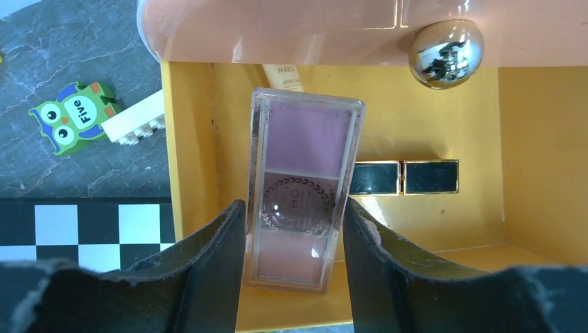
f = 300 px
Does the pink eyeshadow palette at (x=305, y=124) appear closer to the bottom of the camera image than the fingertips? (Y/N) N.
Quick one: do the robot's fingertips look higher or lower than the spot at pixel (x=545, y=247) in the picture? In the picture, the robot's fingertips appear higher than the spot at pixel (x=545, y=247).
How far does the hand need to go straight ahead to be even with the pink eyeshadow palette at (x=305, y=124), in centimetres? To be level with the pink eyeshadow palette, the gripper must still advance 1.0 centimetres.
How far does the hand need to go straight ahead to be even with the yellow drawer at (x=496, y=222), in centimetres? To be level with the yellow drawer, the gripper must still advance 2.5 centimetres.
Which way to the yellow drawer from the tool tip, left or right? Compared with the jaws, the yellow drawer is off to the right.
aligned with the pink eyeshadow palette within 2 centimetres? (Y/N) N
